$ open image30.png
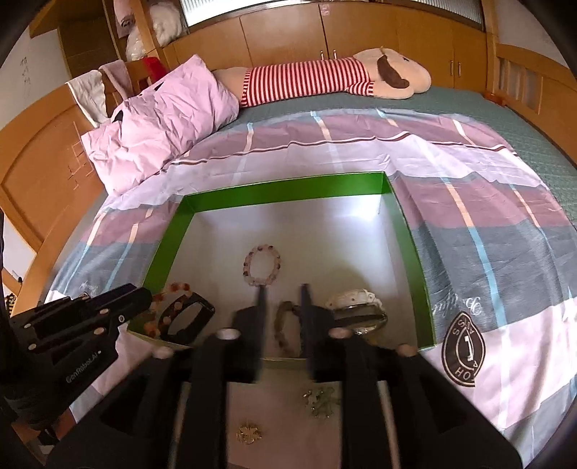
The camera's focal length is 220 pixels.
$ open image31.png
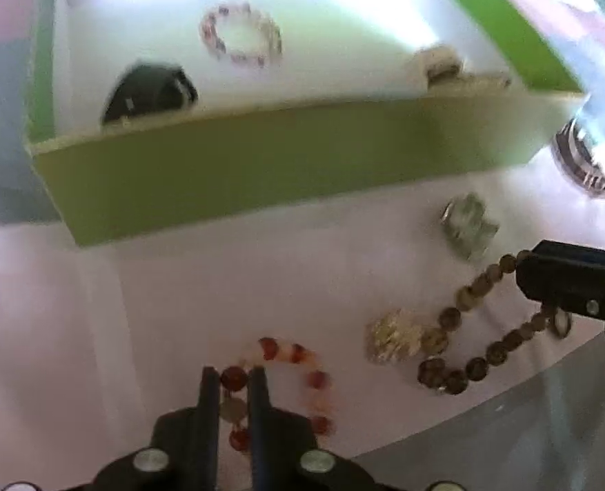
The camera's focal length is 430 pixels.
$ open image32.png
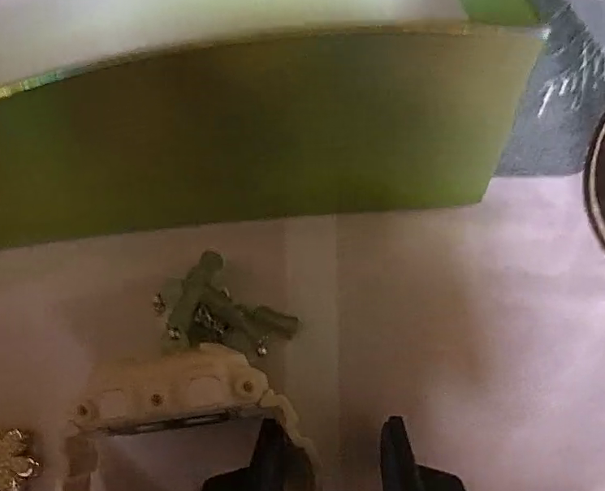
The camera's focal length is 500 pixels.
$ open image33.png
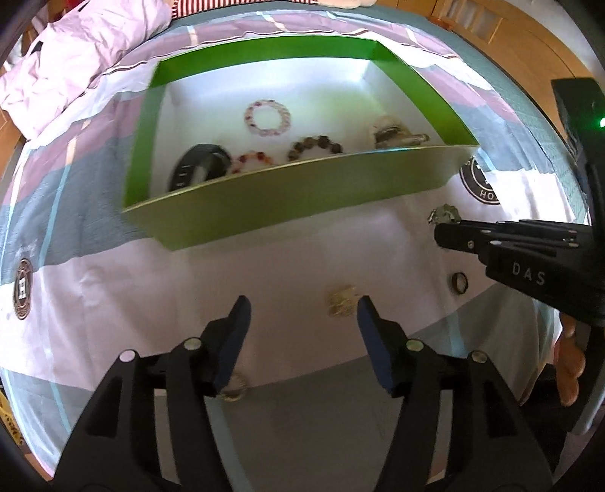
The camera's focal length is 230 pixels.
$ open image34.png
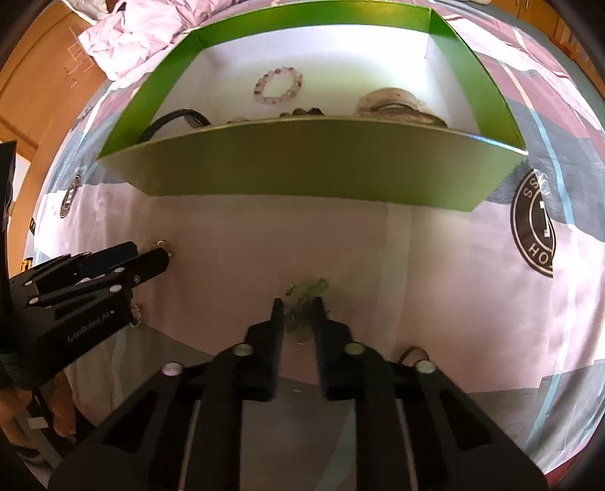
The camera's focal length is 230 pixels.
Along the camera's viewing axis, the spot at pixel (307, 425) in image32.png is 128 millimetres out.
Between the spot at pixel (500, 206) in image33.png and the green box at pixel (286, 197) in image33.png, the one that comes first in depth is the green box at pixel (286, 197) in image33.png.
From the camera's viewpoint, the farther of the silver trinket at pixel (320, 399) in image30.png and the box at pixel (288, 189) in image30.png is the box.
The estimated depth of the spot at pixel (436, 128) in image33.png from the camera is 195 millimetres.
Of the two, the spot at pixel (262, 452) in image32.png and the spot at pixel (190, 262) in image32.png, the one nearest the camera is the spot at pixel (262, 452) in image32.png.
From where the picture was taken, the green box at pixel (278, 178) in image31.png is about 174 millimetres away.
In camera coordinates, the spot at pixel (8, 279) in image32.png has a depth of 157 millimetres.
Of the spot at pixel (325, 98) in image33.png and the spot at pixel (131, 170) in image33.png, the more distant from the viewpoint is the spot at pixel (325, 98) in image33.png.
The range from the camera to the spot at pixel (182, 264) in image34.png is 160 millimetres.
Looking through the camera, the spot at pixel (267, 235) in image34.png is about 151 millimetres away.
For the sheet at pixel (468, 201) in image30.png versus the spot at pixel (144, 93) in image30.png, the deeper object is the spot at pixel (144, 93) in image30.png.
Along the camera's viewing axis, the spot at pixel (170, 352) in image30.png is 65 millimetres out.
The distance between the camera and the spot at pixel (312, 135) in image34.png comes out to 92 millimetres.
